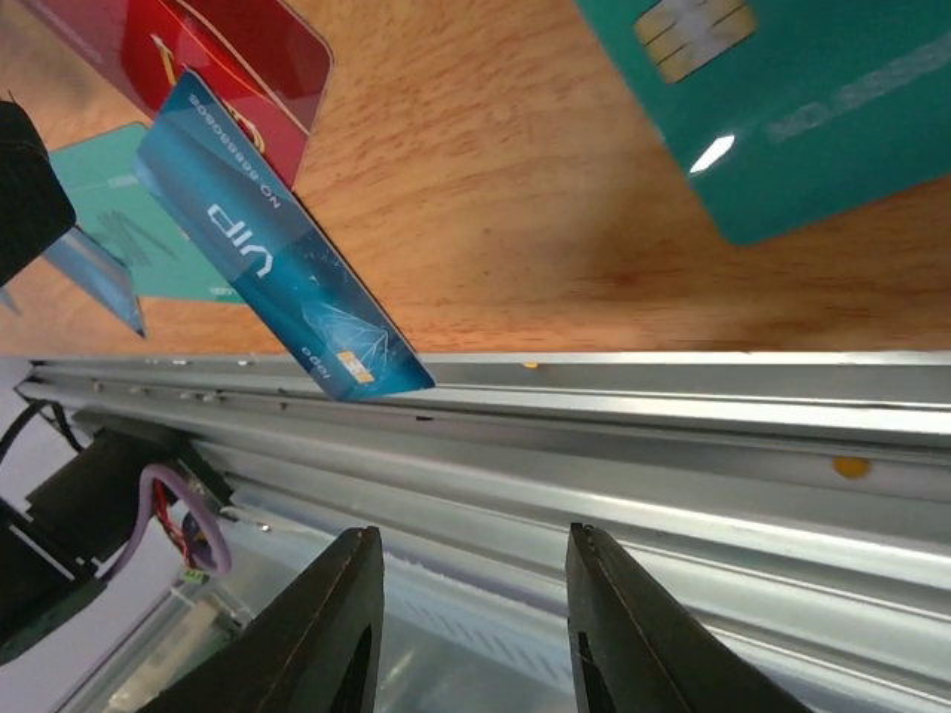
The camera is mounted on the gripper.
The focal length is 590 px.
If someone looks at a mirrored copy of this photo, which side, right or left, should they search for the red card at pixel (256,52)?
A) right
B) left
A) right
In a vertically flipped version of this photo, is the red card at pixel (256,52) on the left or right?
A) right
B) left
B) left
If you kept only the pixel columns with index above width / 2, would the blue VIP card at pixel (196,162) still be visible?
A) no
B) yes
A) no
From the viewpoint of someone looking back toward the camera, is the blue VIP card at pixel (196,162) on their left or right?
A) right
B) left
A) right
